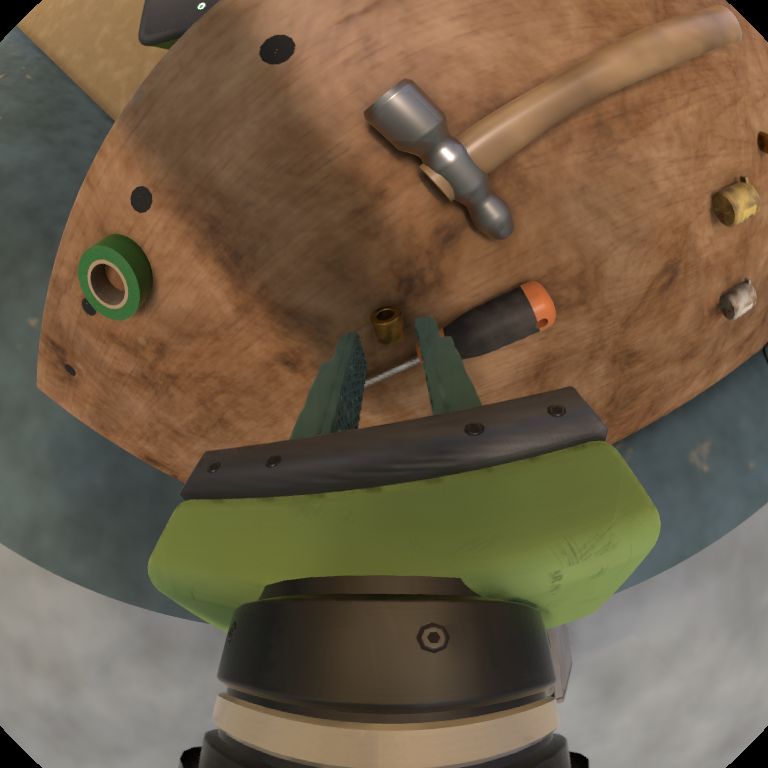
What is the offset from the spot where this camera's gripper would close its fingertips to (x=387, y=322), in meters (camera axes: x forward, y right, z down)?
(0.008, -0.001, -0.014)

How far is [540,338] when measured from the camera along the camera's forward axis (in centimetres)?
23.1

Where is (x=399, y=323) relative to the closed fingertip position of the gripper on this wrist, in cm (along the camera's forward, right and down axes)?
(1.2, 0.6, -1.4)

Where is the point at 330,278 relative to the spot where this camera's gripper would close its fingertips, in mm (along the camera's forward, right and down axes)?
(3, -38, -42)

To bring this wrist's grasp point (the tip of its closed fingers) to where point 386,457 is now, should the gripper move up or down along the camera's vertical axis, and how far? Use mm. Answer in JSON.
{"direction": "down", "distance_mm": 41}

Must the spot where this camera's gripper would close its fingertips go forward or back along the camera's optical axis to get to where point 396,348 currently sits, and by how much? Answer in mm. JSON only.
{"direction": "forward", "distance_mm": 49}

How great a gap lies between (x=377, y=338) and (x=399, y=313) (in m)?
0.023

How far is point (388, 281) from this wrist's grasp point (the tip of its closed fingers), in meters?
0.042

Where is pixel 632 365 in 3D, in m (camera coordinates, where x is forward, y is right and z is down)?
(0.259, 0.268, -0.020)

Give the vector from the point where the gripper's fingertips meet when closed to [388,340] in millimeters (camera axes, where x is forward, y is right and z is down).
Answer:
(18, -1, -4)

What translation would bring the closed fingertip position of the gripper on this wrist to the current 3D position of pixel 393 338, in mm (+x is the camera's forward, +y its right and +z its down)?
(17, 3, -5)

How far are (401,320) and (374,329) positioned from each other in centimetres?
1.9

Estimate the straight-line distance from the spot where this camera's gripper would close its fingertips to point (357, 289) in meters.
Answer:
0.043

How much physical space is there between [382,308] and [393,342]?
0.080 ft

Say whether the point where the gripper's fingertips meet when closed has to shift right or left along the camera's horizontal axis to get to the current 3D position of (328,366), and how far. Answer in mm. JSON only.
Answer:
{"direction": "left", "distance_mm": 30}

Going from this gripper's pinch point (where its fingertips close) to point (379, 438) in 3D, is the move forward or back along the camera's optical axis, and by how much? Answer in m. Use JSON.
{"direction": "back", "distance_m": 0.111}

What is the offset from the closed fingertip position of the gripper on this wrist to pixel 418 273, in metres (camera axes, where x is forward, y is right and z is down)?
(0.004, 0.018, -0.046)

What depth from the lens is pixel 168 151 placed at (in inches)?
4.36

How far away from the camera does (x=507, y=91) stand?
102 millimetres

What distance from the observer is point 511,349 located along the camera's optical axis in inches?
9.39
